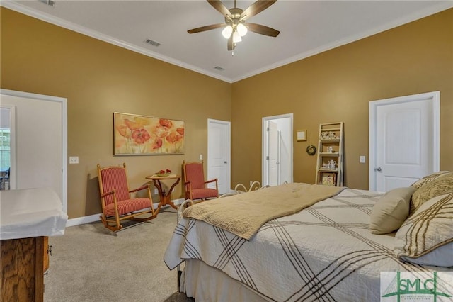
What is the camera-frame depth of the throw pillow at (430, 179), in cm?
169.2
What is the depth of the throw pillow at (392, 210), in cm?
118.8
